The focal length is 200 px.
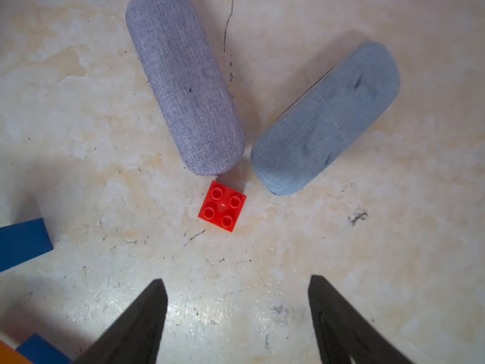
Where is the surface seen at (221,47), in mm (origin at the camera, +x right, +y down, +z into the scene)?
(-22, -129, 206)

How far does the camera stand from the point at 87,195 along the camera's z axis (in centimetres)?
19.9

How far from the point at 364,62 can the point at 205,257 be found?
22.7 centimetres

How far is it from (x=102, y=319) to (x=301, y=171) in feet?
0.782

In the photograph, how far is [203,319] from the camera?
211mm

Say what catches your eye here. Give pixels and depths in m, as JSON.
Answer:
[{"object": "small red brick", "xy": [222, 205], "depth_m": 0.172}]

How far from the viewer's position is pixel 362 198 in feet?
0.730

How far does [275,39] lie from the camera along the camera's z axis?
0.212 m

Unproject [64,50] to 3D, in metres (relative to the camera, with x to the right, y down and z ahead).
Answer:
(-0.178, -0.123, 0.195)

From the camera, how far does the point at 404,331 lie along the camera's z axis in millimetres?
230

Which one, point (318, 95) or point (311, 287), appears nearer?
point (311, 287)

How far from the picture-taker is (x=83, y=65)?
0.645 feet

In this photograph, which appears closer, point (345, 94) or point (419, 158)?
point (345, 94)

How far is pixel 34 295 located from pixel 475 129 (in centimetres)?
49.2

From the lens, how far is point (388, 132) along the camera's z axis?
0.224 metres

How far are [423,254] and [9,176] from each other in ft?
1.431

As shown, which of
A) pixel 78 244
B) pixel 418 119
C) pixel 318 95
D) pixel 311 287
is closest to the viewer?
pixel 311 287

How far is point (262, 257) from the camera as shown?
21.5 centimetres
